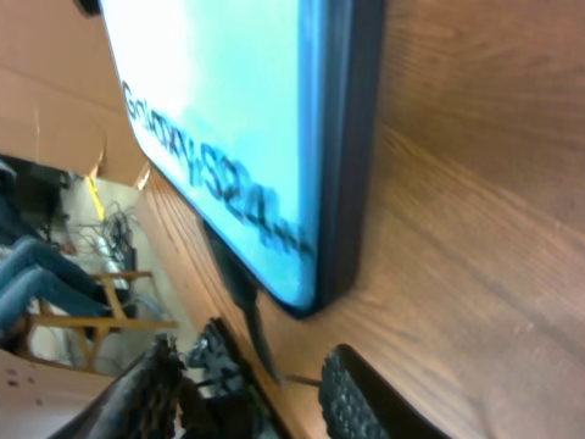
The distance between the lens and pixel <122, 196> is 2.786 m.
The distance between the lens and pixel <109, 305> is 1.976 m.
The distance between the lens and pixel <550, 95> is 0.376 m.
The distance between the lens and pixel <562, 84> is 0.371 m.
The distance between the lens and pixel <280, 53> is 0.038 m.
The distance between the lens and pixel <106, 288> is 2.055 m.
